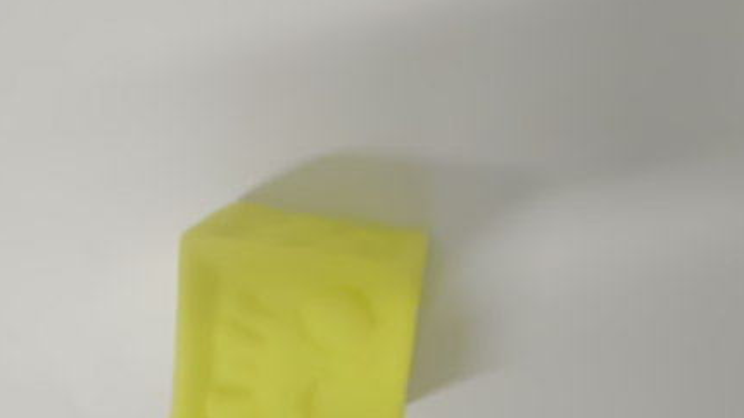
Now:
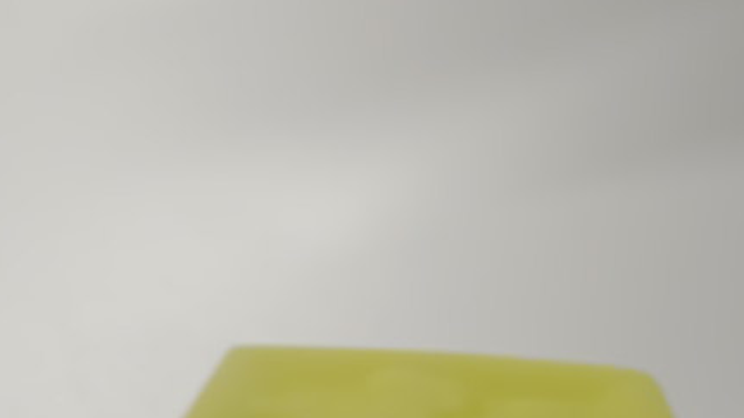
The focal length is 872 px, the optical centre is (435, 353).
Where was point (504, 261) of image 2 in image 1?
hidden
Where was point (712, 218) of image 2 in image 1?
[643, 276]
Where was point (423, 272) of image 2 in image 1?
hidden
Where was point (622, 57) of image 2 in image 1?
[543, 73]
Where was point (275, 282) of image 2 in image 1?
[107, 312]
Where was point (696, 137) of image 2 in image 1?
[629, 177]
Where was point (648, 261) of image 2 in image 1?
[564, 322]
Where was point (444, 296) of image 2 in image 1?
hidden
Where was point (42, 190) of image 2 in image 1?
out of view
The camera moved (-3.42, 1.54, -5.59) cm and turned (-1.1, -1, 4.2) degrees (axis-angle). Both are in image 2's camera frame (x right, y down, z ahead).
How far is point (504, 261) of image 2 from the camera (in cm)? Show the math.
Match in image 1: hidden, so can't triangulate
Depth by eye: about 30.9 cm
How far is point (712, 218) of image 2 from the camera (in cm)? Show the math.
Match in image 1: (643, 276)
Lens distortion: small
Without the rotation = (643, 276) rotated by (1.1, 1, -4.2) degrees = (653, 243)
Parallax in x = 653 - 712 = -59 px
Pixels from centre = 653 - 435 = 218 px
Depth = (focal length * move right - pixels from centre * move ahead) / parallax = (872 * (-3.42) - 218 * (-5.59)) / (-59) = (-2982.24 - (-1218.62)) / (-59) = -1763.62 / (-59) = 29.9 cm
